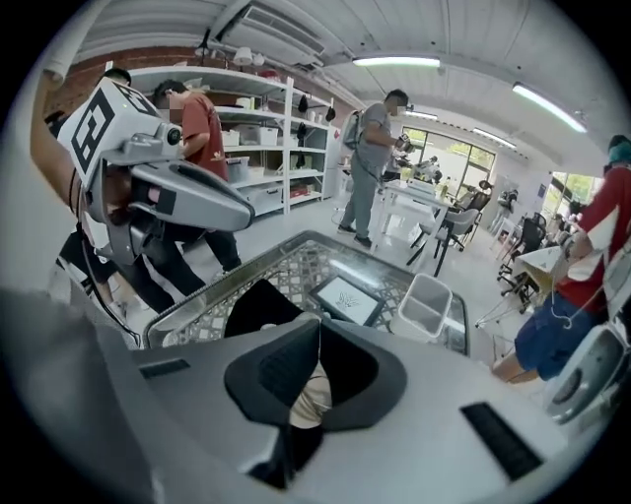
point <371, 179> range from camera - 1.28 metres
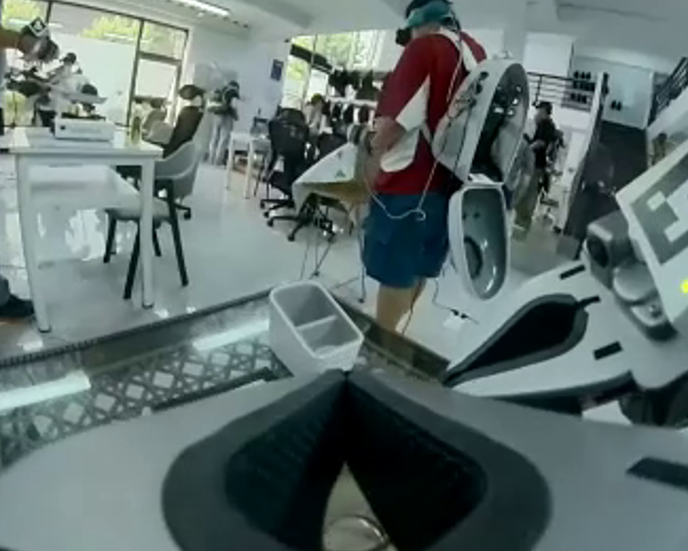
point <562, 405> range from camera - 0.14 metres
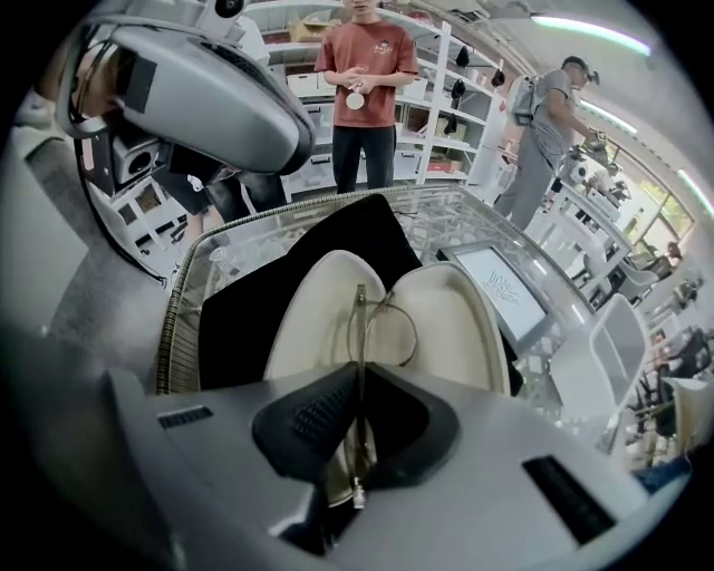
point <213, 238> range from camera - 0.23 metres
